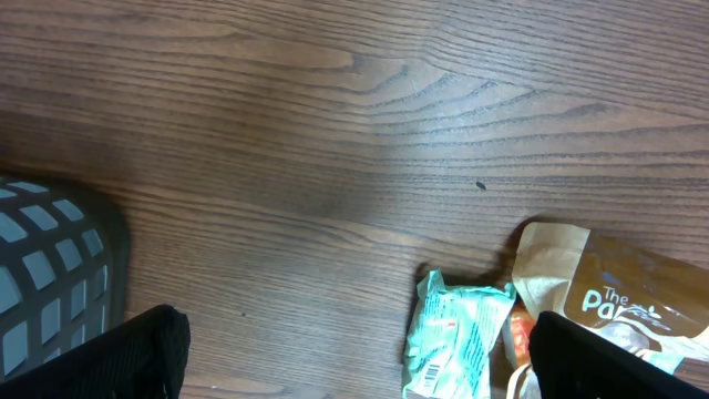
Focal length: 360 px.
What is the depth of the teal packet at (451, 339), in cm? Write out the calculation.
Actual span ≈ 6.3 cm
Edges: (409, 332), (492, 347)
Span in pixels = sqrt((492 - 409)^2 + (347 - 332)^2) = 84 px
Depth = focal length * actual span / span in pixels = 360 * 6.3 / 84 = 27.0 cm
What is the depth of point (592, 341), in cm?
7.4
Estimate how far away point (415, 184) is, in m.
0.275
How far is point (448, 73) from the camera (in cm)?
25.6
